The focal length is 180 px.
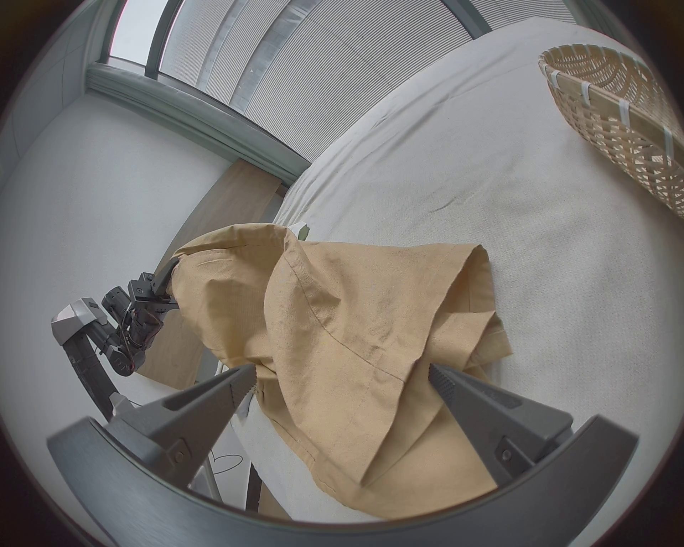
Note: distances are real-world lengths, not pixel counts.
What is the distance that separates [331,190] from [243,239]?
387mm

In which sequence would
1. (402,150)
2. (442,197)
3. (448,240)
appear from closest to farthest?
(448,240) → (442,197) → (402,150)

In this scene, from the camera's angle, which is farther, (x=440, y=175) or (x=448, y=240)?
(x=440, y=175)

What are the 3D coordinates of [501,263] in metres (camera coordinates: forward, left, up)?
(0.122, -0.130, 0.009)

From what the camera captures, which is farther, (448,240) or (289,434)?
(289,434)

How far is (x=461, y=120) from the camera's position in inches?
8.51

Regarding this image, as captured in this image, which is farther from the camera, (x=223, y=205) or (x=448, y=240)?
(x=223, y=205)

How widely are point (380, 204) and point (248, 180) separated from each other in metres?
1.259

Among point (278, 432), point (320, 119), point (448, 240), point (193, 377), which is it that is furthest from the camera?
point (320, 119)

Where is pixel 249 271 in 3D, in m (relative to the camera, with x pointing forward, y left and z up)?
(0.214, 0.114, 0.003)

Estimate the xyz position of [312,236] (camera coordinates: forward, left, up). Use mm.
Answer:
(488, 80, 102)

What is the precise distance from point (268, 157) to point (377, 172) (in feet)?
3.810

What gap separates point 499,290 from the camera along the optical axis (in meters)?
0.116

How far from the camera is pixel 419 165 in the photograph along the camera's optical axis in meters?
0.255

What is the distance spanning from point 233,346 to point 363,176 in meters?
0.412

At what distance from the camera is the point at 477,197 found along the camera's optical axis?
15.9 centimetres

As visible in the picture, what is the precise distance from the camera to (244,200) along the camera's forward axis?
1104mm

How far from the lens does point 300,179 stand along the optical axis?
1.173m

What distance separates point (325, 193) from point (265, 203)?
33.18 inches

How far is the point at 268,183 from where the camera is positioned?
1.253 meters

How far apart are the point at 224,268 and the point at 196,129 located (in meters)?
1.521

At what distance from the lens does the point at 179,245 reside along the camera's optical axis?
2.590 feet

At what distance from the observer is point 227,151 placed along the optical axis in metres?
1.082
